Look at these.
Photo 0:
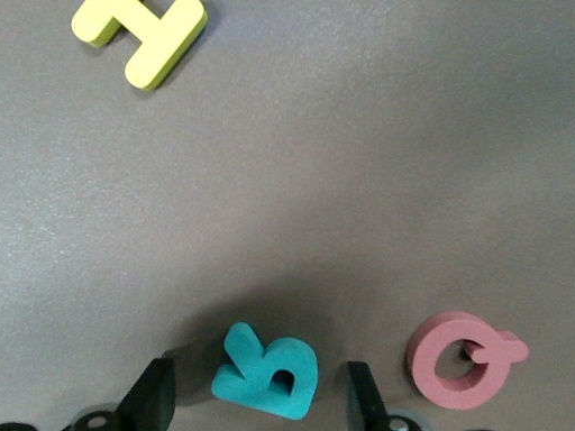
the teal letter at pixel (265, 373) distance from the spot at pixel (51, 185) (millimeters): 94
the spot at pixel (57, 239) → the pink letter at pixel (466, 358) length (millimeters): 146
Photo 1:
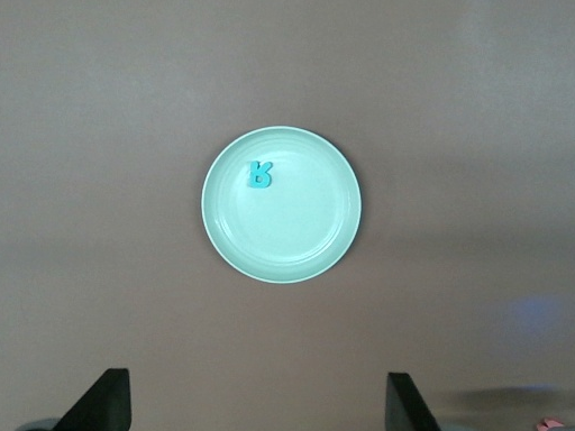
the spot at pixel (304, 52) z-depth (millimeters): 536
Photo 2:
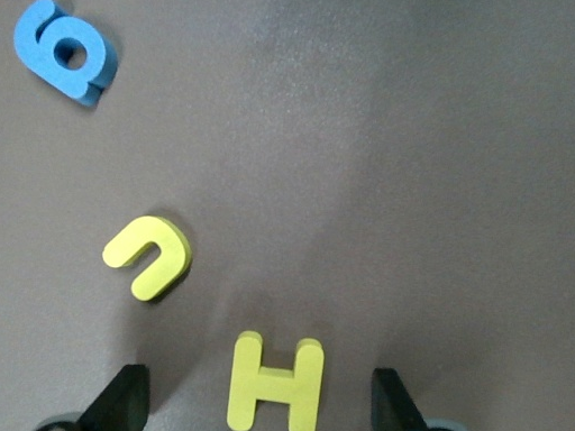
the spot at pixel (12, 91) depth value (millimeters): 152
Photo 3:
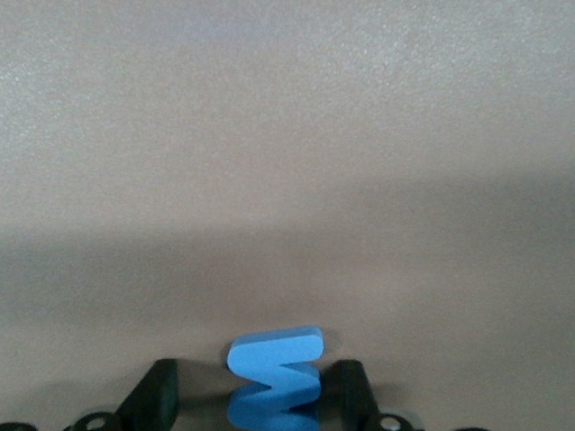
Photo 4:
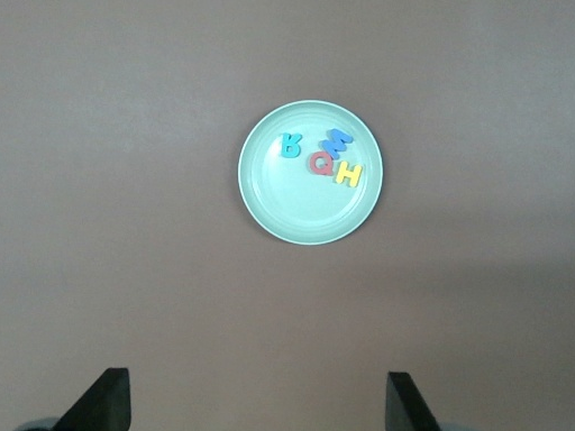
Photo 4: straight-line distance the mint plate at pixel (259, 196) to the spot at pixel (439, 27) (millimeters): 340
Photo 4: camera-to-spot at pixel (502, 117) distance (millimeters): 616
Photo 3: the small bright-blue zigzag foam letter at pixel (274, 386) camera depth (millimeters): 143
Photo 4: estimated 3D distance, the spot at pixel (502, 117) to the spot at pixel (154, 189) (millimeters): 510
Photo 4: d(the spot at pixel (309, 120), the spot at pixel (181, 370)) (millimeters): 433
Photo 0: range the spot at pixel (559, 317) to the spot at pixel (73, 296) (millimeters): 168
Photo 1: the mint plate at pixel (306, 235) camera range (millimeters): 572
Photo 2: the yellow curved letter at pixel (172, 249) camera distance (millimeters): 142
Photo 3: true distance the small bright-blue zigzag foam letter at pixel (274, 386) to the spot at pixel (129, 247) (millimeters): 67
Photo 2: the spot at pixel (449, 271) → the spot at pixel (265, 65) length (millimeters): 93
